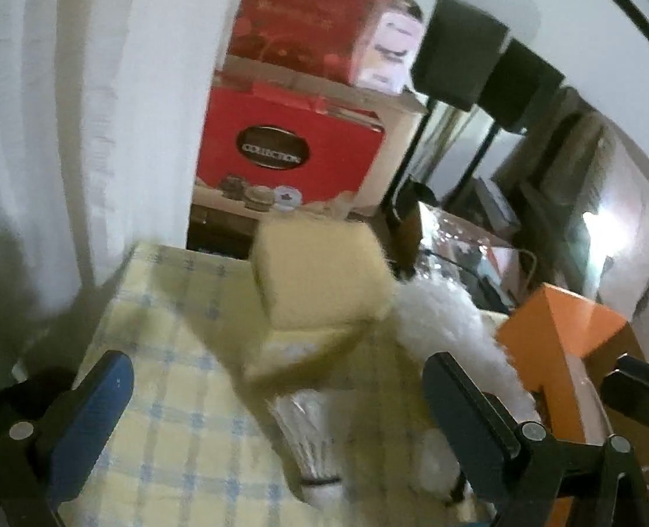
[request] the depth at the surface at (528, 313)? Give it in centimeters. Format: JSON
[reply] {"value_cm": 34.3}
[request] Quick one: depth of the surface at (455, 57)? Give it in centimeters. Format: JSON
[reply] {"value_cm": 60.3}
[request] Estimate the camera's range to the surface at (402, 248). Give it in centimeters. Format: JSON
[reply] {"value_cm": 73.4}
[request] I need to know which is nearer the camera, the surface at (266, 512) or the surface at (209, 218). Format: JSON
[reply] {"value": "surface at (266, 512)"}
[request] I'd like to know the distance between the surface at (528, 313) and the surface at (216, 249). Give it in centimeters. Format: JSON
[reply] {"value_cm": 50.2}
